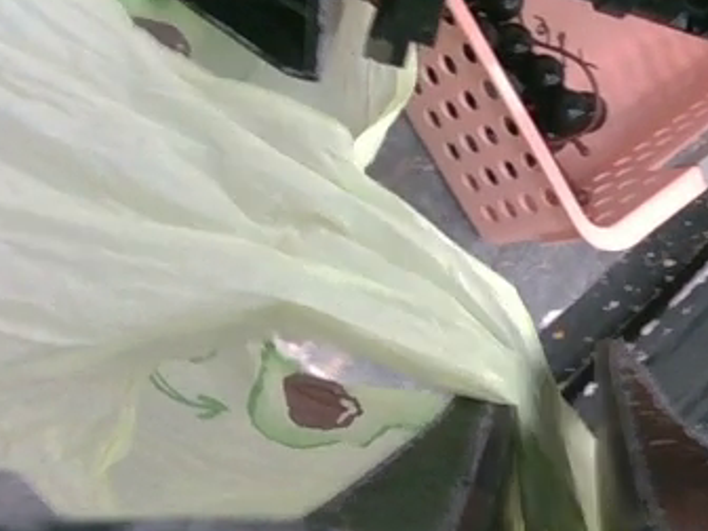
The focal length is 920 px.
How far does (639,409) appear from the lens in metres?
0.103

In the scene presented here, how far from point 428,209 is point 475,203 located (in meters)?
0.021

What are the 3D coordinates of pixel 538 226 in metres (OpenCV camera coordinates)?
(0.071, -0.015, 0.345)

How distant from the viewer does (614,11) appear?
19.1 centimetres

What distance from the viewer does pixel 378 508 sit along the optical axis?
82 mm

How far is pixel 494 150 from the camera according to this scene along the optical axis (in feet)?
1.118

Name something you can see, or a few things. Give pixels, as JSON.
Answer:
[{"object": "bag", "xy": [559, 460]}]

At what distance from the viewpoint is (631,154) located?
405mm

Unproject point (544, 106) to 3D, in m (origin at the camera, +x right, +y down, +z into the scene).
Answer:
(0.078, -0.066, 0.369)

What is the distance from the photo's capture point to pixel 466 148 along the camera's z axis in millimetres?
357

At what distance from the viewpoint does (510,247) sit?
15.77 inches

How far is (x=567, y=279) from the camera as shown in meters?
0.410
